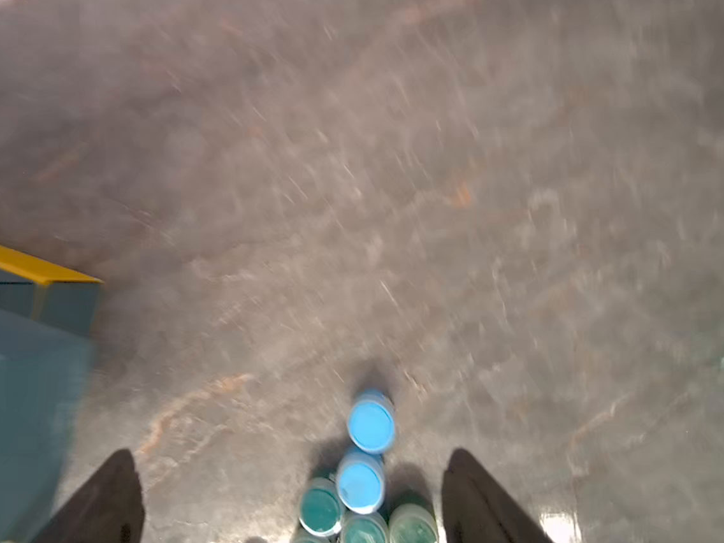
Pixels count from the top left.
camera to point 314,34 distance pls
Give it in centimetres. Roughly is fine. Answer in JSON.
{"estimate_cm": 37}
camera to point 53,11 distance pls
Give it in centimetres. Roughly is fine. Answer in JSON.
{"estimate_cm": 38}
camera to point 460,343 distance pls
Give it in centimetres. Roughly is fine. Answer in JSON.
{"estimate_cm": 35}
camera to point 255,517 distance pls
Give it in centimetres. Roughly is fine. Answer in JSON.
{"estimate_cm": 36}
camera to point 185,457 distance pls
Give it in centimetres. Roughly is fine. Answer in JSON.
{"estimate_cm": 36}
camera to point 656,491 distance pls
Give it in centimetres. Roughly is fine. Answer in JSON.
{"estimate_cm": 34}
